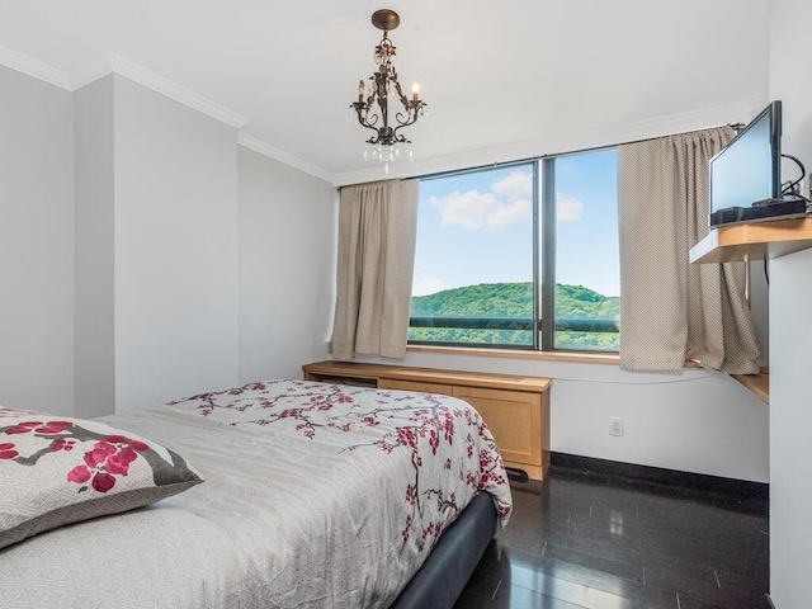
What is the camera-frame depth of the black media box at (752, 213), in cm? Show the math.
Edges: (709, 217), (806, 205)
True size parallel to the image plane ≈ 25.3 cm
Apparent size = √((806 - 709)² + (217 - 205)²) = 98 px
Focal length ≈ 410 px
Depth = focal length × true size / apparent size = 410 × 25.3 / 98 = 105.8 cm
